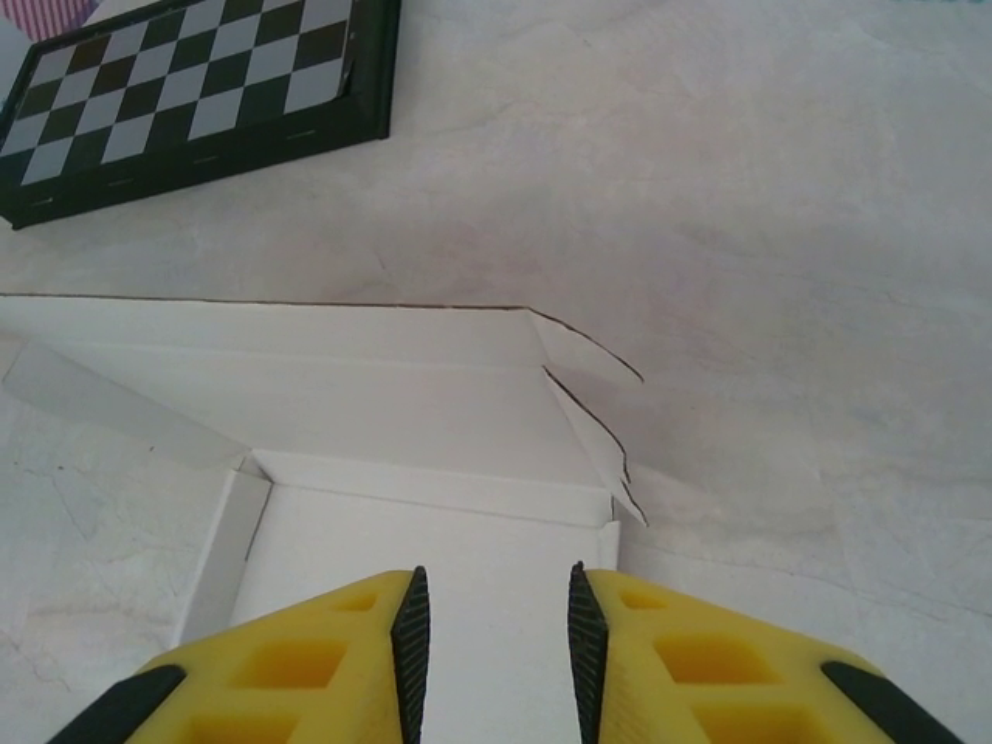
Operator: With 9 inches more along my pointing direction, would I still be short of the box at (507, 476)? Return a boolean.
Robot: False
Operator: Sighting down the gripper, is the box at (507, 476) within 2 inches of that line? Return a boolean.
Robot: False
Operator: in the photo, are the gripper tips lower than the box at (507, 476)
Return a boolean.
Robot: True
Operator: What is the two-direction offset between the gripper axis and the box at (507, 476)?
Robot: Right 0.3 inches, down 4.0 inches
